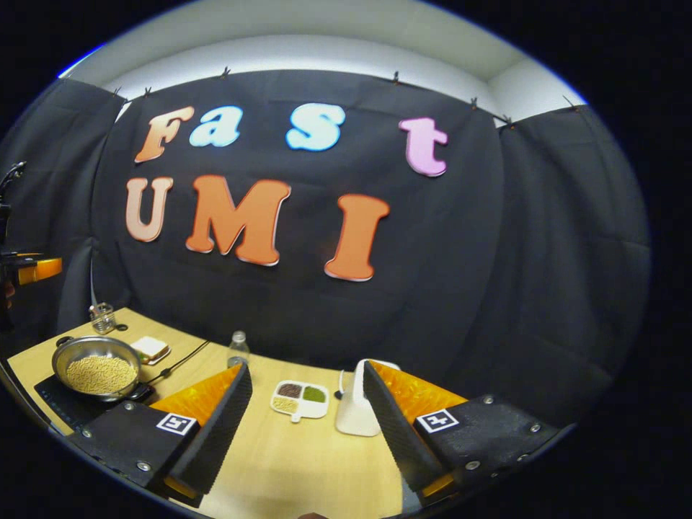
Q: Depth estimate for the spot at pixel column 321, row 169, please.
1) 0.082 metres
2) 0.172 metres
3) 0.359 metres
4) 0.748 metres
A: 4) 0.748 metres
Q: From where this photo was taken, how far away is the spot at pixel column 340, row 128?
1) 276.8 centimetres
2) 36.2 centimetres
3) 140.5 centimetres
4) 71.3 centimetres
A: 4) 71.3 centimetres
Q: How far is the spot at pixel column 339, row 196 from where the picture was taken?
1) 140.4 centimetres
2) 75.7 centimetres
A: 2) 75.7 centimetres
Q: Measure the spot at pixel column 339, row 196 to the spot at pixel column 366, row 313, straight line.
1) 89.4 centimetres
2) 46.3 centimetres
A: 2) 46.3 centimetres
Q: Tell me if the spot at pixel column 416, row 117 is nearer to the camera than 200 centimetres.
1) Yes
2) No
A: 1) Yes
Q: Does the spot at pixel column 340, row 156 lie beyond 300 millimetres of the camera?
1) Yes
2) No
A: 1) Yes
